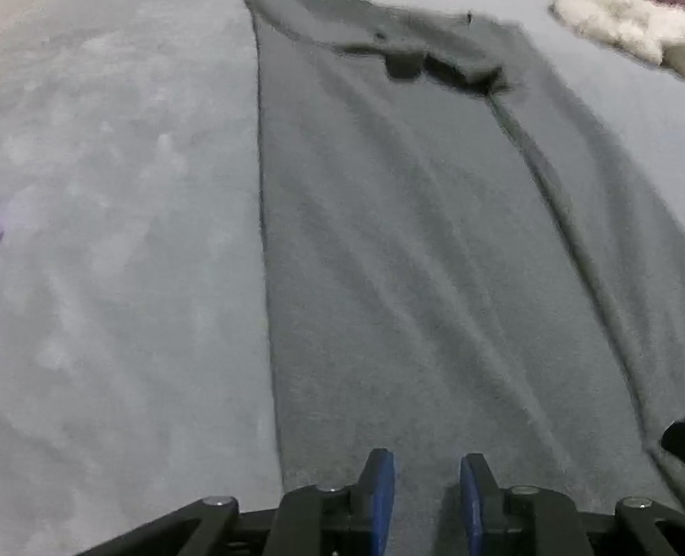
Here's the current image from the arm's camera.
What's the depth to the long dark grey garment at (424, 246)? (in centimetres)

24.6 centimetres

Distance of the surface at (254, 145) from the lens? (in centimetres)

29.5 centimetres

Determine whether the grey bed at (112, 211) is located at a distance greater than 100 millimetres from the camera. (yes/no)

yes

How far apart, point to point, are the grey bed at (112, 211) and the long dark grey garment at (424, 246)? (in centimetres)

15.5 centimetres

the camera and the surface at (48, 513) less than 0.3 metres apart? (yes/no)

yes

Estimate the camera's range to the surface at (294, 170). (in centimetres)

27.4 centimetres

